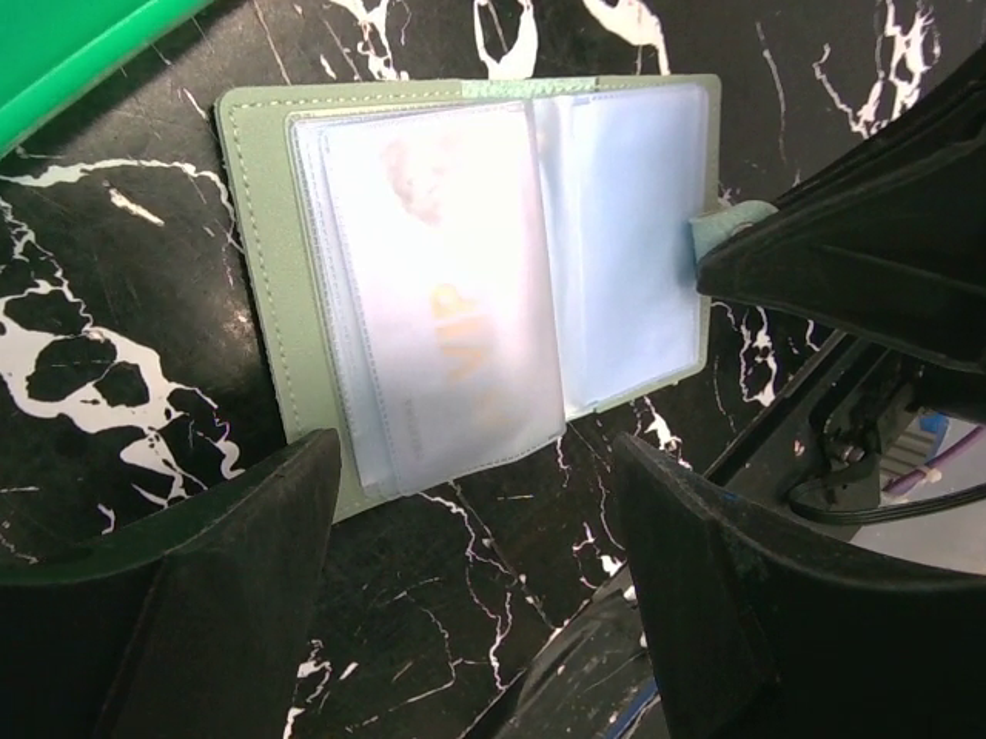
Projected onto the approach axis, the distance from the fingertips to the pale vip card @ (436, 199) comes to forty-five millimetres.
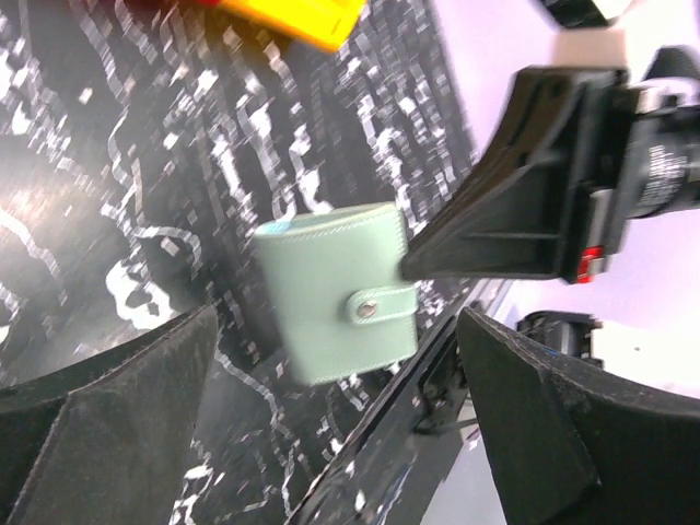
Projected onto the approach axis, the distance from the fingertips to the card holder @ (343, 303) comes to forty-nine millimetres.
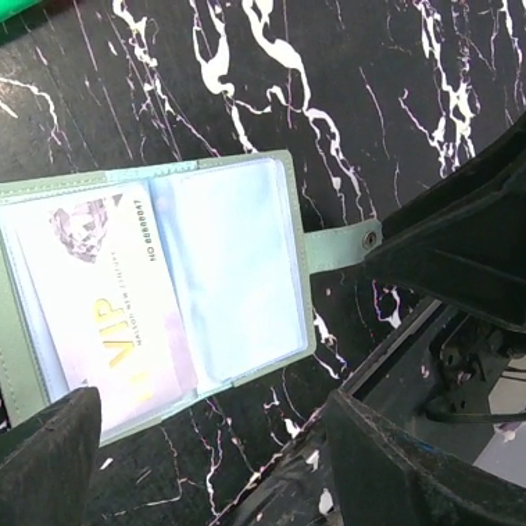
Projected onto the approach axis, the distance from the fingertips to the pale vip card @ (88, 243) comes to seventy-six millimetres.
